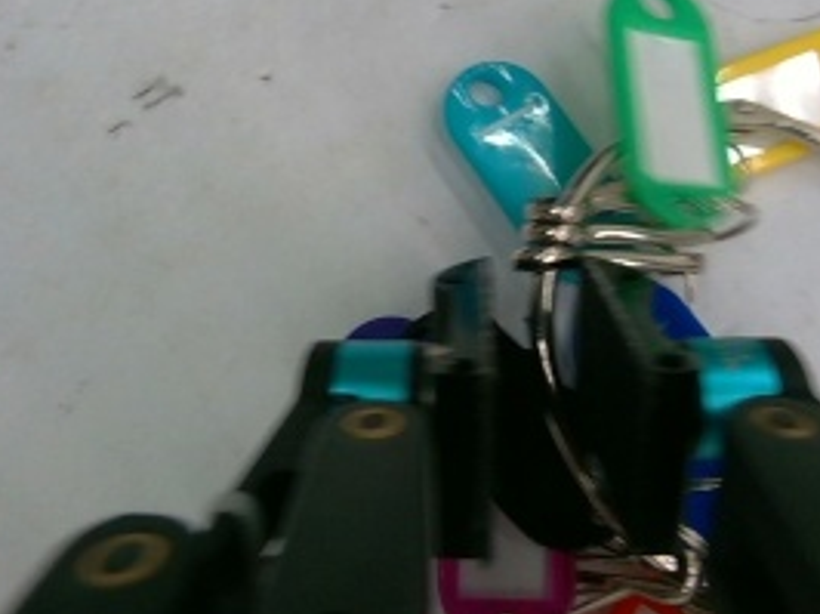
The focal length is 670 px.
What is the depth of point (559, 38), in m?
0.14
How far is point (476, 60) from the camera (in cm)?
13.4
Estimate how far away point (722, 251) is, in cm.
12.9
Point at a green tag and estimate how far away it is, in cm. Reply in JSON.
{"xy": [679, 177], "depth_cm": 10.1}
